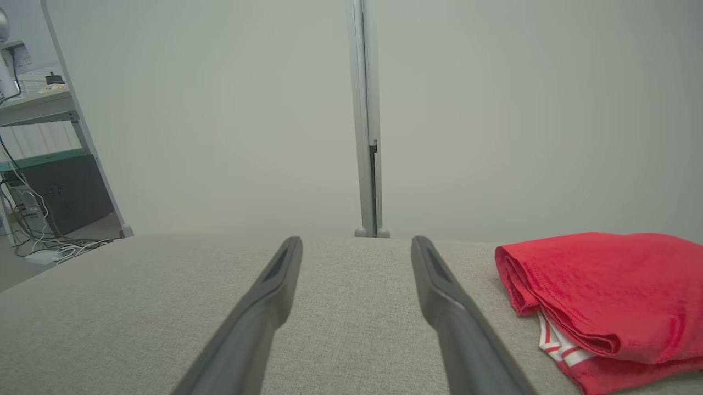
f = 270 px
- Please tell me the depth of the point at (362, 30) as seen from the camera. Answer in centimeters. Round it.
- about 66 cm
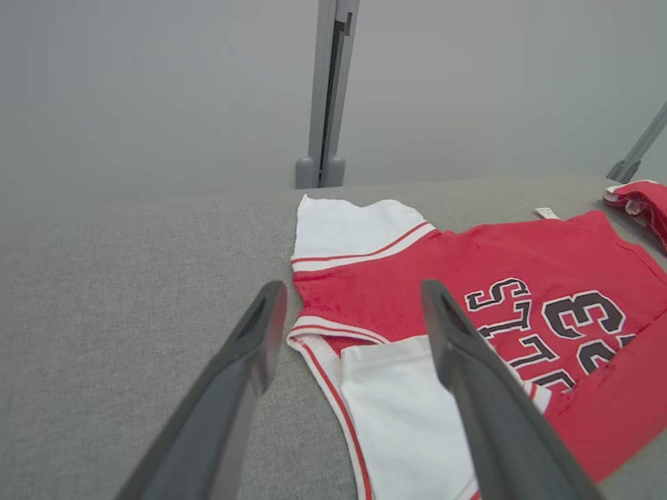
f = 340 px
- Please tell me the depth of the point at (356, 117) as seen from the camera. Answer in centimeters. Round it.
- about 72 cm
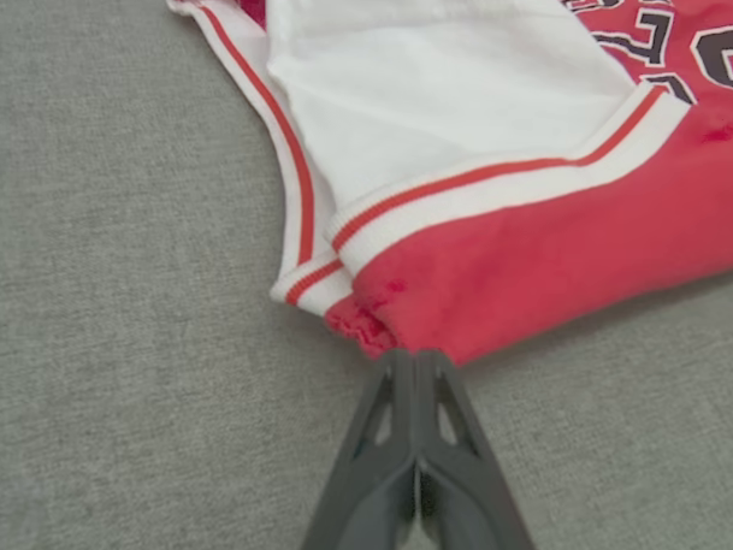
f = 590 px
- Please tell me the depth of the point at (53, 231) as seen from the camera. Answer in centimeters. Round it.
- about 17 cm
